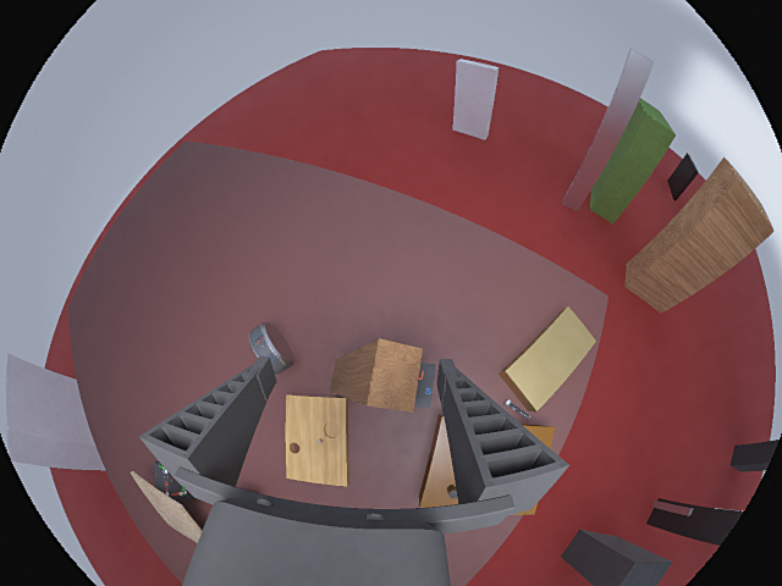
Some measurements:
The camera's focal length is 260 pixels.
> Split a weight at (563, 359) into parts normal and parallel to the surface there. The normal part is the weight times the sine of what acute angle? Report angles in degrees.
Approx. 90 deg
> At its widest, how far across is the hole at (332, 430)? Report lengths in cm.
Approx. 2.6 centimetres
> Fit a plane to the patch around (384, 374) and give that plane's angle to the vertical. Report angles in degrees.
Approx. 64 deg
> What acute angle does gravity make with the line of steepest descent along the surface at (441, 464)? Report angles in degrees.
Approx. 90 deg
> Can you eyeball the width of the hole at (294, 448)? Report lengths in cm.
Approx. 1.9 centimetres
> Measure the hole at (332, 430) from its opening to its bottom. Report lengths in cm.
Approx. 0.6 centimetres
